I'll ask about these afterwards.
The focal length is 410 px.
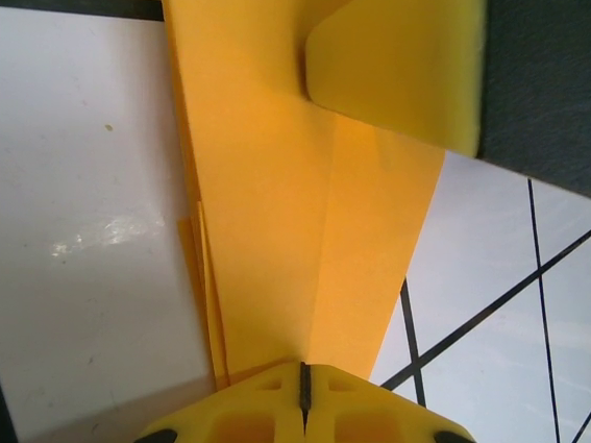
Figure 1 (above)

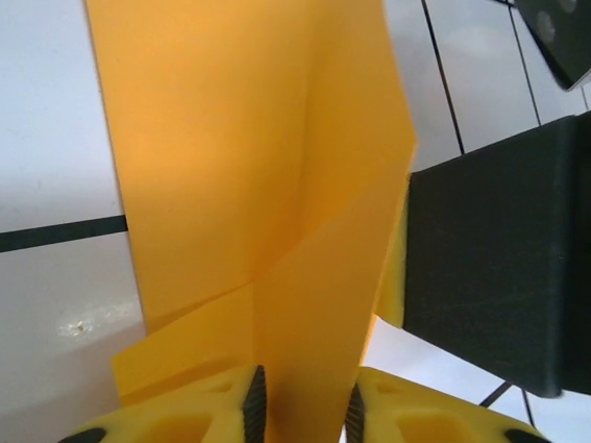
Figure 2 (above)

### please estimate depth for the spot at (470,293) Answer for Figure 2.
About 0.089 m from the camera.

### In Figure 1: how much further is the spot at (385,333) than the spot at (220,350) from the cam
Estimated 0.034 m.

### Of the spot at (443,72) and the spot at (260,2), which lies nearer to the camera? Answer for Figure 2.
The spot at (260,2), it seems.

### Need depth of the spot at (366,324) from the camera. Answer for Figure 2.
Looks like 0.078 m.

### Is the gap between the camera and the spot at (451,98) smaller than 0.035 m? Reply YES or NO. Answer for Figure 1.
NO

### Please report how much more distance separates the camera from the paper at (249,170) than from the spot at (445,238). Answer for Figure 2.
Looks like 0.030 m.

